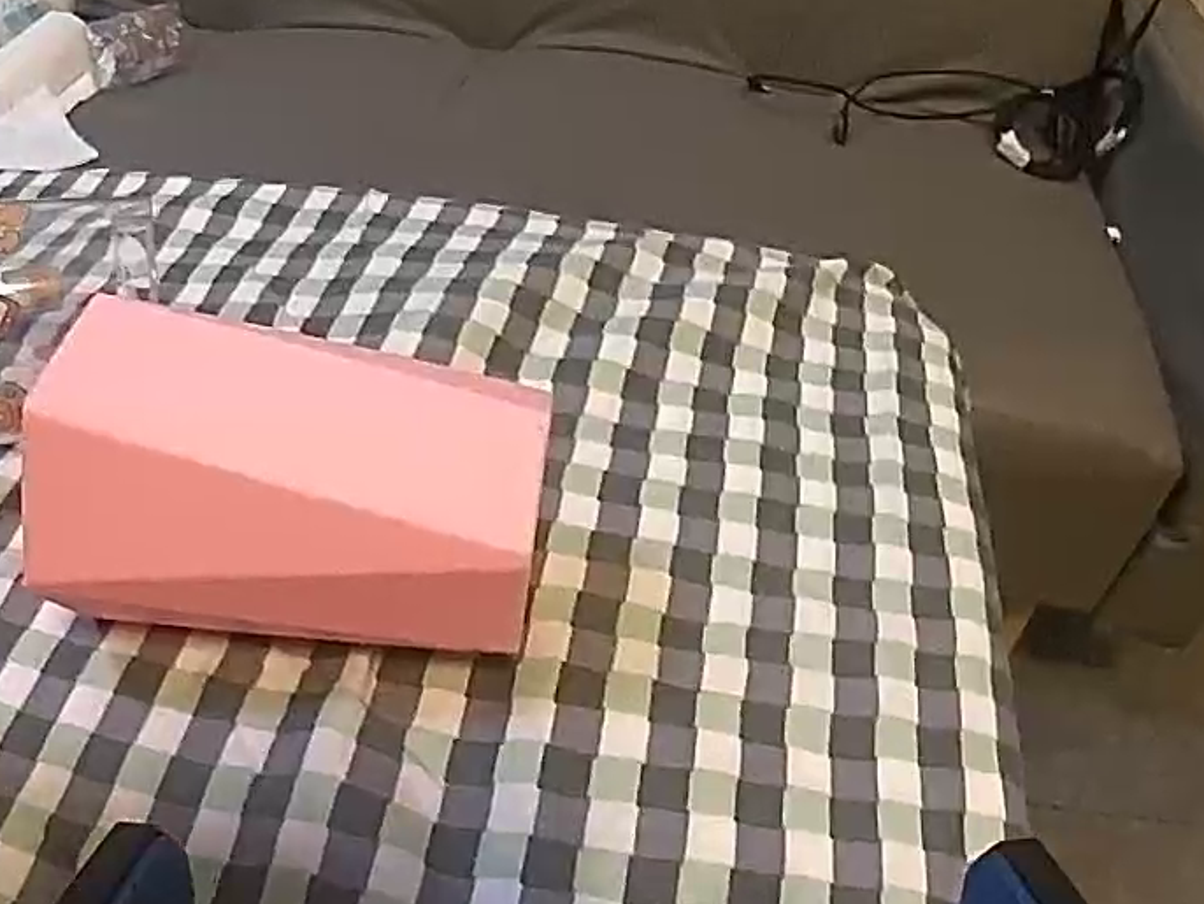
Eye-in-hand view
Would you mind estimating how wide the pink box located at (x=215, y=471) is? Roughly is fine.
approximately 6cm
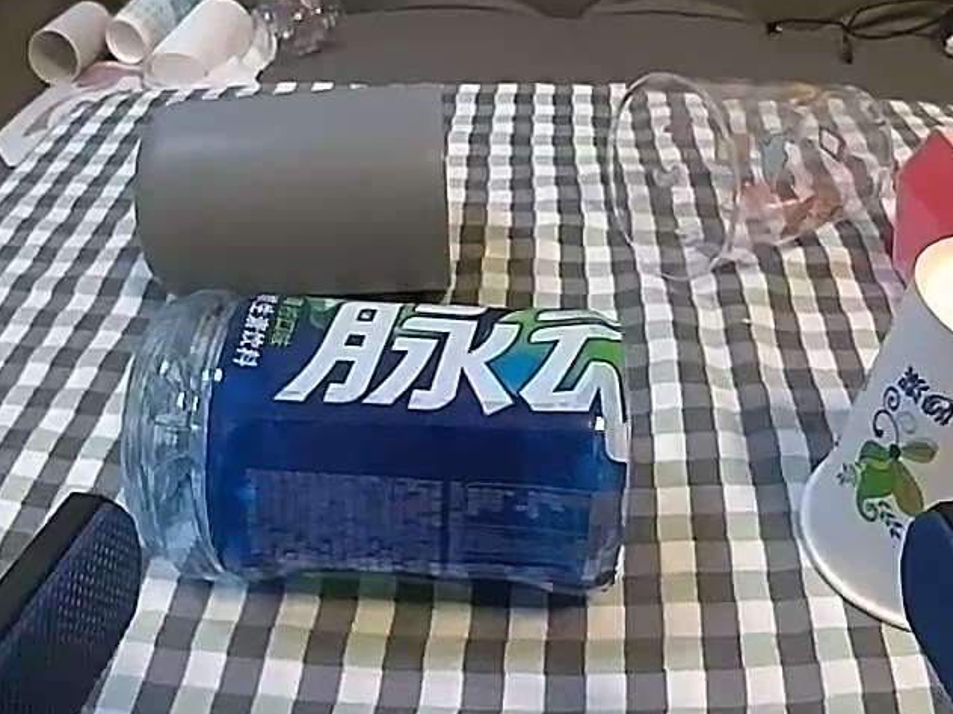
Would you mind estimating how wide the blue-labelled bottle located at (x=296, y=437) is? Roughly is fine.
approximately 6cm
